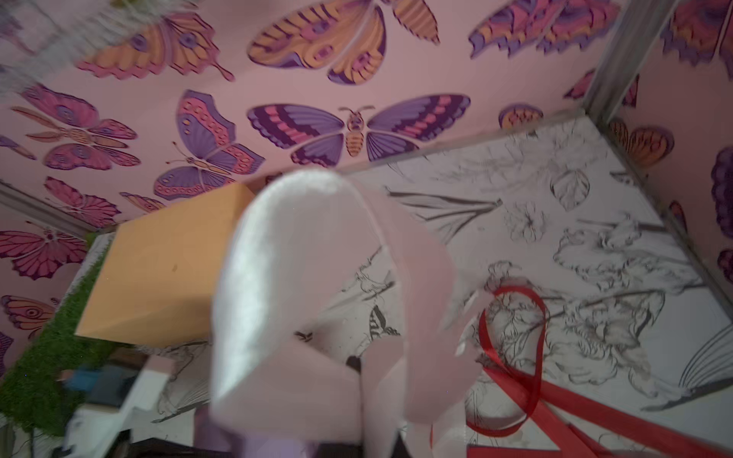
Q1. Let me know the depth of the surface at 651,105. Round it. Write numbers in words.
A1. thirty-five centimetres

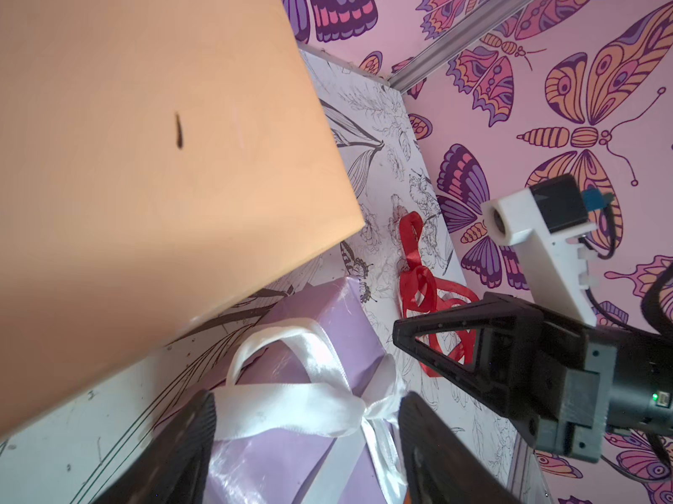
Q2. Let me know the depth of the surface at 186,221. Round it. Write numbers in words.
A2. eight centimetres

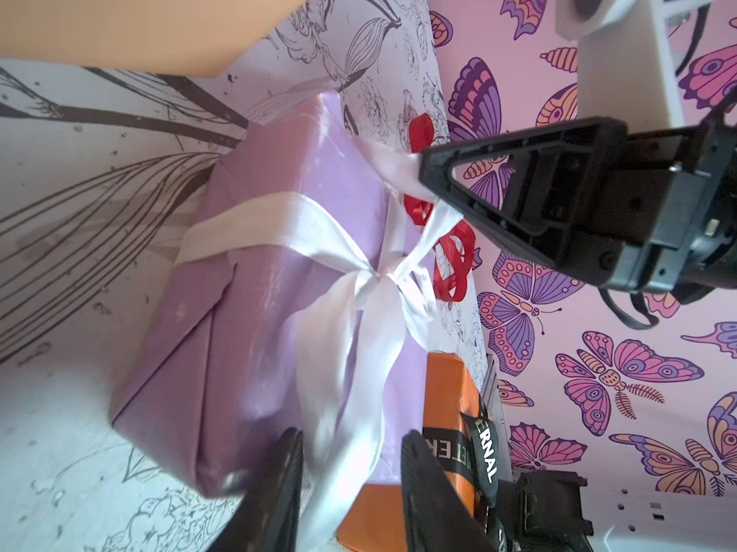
Q3. Let me know the depth of the surface at 472,314. Round it. Write numbers in words.
A3. sixty centimetres

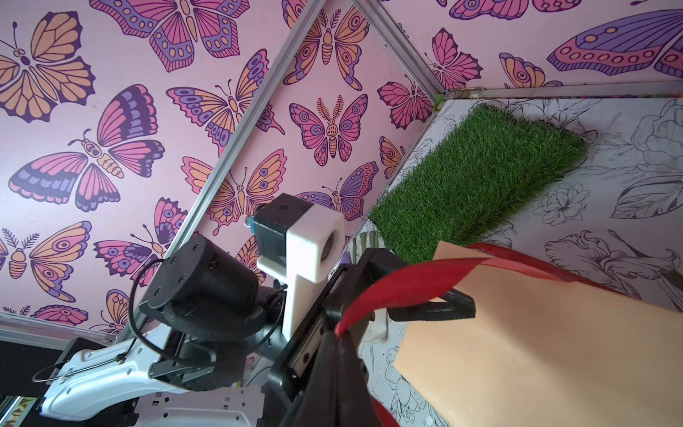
Q4. Let me know the depth of the surface at 262,237. Round it. Write numbers in words.
A4. fifteen centimetres

